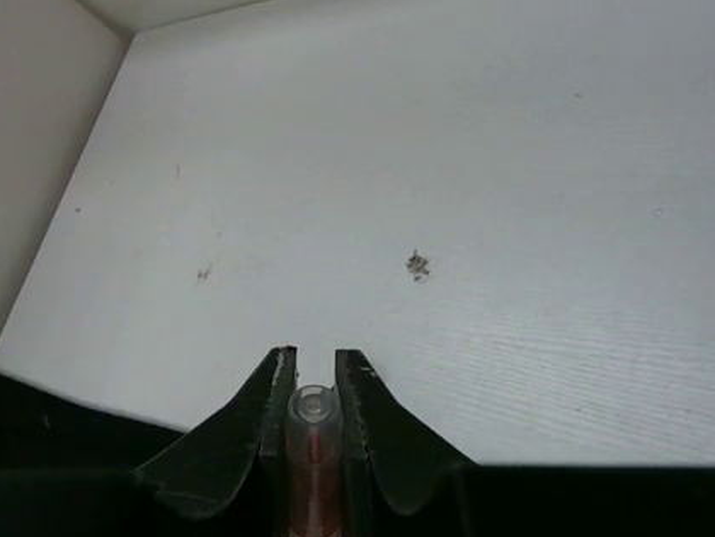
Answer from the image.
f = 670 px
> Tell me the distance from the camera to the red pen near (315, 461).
Roughly 10.4 cm.
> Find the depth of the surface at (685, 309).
Approximately 32.9 cm.
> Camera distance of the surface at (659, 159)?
Depth: 36.7 cm.
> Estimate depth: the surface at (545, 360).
Depth: 35.6 cm.
